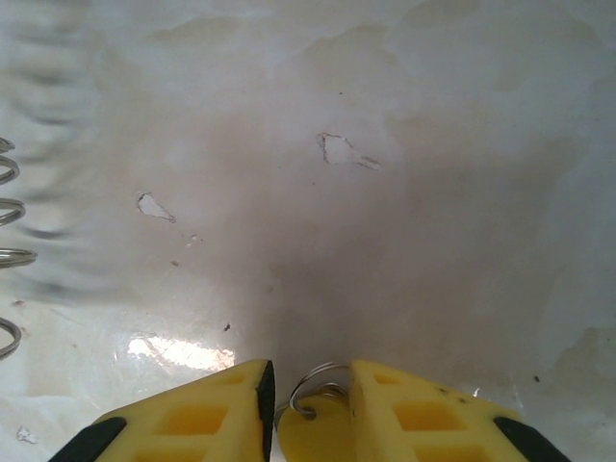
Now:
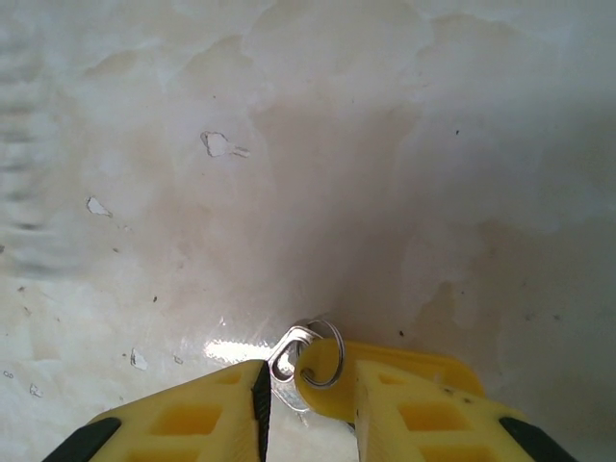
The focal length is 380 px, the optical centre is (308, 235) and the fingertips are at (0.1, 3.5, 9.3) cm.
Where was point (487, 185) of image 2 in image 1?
out of view
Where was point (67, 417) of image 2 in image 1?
out of view
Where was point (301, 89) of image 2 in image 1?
[453, 102]
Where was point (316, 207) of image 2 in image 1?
[456, 237]
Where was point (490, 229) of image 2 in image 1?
out of view
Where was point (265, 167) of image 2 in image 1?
[398, 185]
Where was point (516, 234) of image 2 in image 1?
out of view
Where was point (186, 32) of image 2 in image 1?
[310, 9]
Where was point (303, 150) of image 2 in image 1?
[448, 172]
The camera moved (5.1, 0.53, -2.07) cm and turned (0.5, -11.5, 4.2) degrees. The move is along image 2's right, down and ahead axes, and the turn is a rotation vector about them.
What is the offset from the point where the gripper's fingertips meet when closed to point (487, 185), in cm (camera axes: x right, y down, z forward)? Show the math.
Same point in image 1: out of view, so can't triangulate
Depth ≈ 8.9 cm
Right of the camera = (x - centre x) × depth / focal length = (487 - 308) × 8.9 / 380 = 4.2 cm
Down from the camera = (y - centre y) × depth / focal length = (185 - 235) × 8.9 / 380 = -1.2 cm
From the fingertips = (right, down, depth) - fingertips = (4.2, -1.2, 8.9) - (0.1, 3.5, 9.3) = (4.1, -4.7, -0.4) cm
Would the fingertips close on that exact spot? no
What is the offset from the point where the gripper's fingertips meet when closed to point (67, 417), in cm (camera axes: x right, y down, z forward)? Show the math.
Same point in image 1: out of view, so can't triangulate
Depth ≈ 14.2 cm
Right of the camera = (x - centre x) × depth / focal length = (67 - 308) × 14.2 / 380 = -9.0 cm
Down from the camera = (y - centre y) × depth / focal length = (417 - 235) × 14.2 / 380 = 6.8 cm
From the fingertips = (right, down, depth) - fingertips = (-9.0, 6.8, 14.2) - (0.1, 3.5, 9.3) = (-9.1, 3.3, 4.9) cm
Would the fingertips close on that exact spot? no
